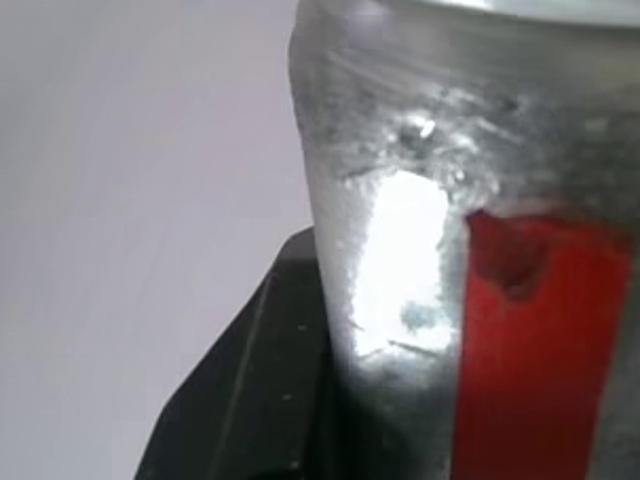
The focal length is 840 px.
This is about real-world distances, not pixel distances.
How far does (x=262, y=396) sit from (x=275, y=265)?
0.65 inches

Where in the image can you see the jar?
(594, 292)

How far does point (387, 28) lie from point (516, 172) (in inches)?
0.52

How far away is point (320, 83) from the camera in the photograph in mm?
59

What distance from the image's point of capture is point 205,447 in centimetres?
6.3

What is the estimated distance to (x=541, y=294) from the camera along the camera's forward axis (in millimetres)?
54

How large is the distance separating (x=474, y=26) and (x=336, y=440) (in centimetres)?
3.5

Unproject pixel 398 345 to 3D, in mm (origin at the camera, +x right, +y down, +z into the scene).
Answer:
(6, 8, 60)

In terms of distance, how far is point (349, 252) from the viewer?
61mm

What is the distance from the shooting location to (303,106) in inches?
2.43

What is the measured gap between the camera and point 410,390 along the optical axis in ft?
0.20

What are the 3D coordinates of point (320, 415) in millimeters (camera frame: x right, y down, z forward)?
(0, 13, 65)

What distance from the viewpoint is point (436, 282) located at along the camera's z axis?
57mm

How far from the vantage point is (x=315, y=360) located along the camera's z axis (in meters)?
0.07
